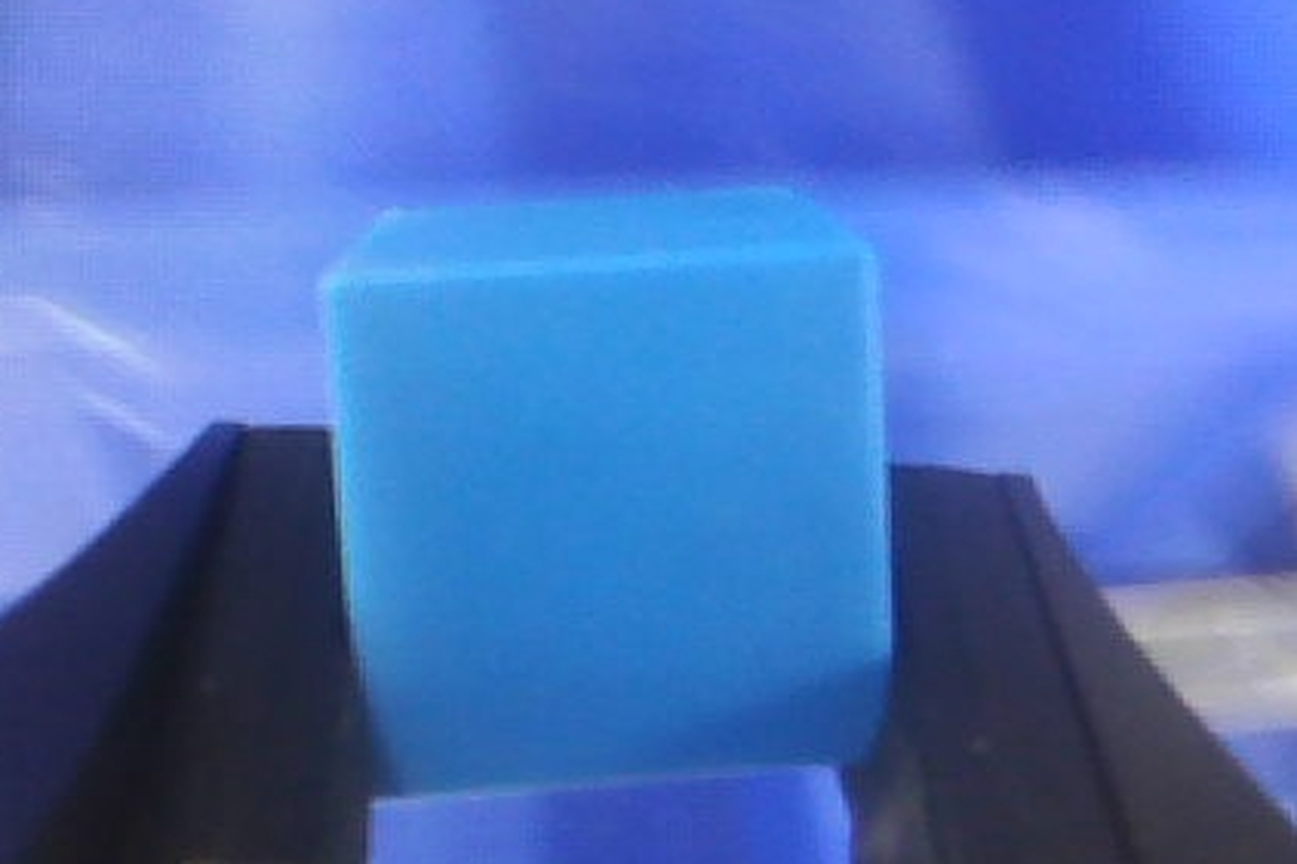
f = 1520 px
Looking at the picture, what's the actual width of the blue block at (607, 404)? Answer in a sentence.
It's about 3.4cm across.

Camera-to-blue block at (607, 404) range? Tell me briefly.
Maybe 9.4cm.

